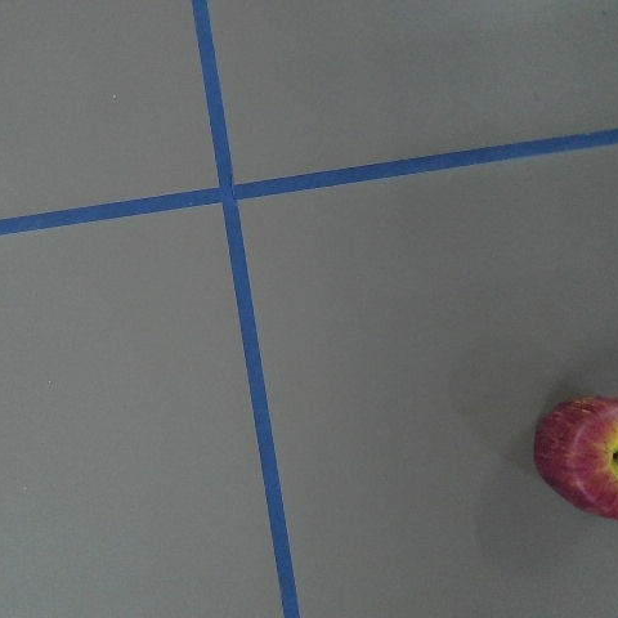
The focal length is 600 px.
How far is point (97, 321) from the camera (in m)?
0.378
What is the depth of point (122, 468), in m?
0.376
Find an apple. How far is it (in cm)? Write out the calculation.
Position in the image: (585, 438)
Endpoints: (584, 398), (584, 509)
Apparent size = 509 − 398 = 111 px
True size ≈ 6.1 cm
Depth = focal length × true size / apparent size = 600 × 6.1 / 111 = 33.0 cm
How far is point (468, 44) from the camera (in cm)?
37.9
